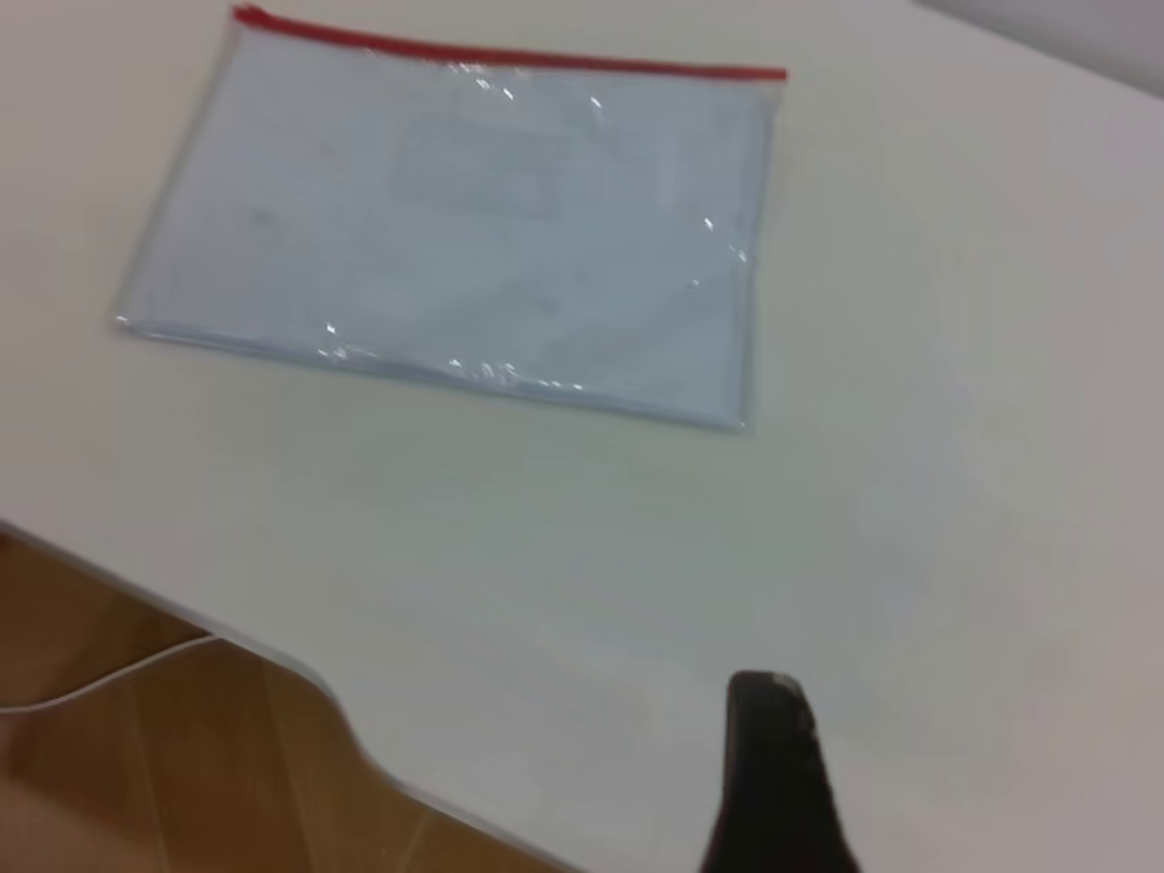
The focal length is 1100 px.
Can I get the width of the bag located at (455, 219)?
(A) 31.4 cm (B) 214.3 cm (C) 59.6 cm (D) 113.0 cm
A

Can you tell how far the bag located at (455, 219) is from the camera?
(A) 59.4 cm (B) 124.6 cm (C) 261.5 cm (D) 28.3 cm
A

